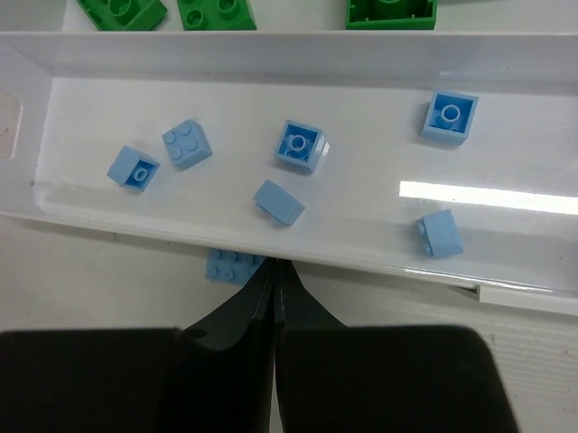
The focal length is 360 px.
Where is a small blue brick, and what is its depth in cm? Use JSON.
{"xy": [133, 169], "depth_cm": 15.7}
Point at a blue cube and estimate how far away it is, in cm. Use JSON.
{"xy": [450, 115], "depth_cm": 13.3}
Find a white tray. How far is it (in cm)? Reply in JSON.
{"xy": [103, 92], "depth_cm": 17.9}
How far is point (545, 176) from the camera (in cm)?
13.1
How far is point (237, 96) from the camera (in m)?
0.161
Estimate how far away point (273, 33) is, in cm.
12.7
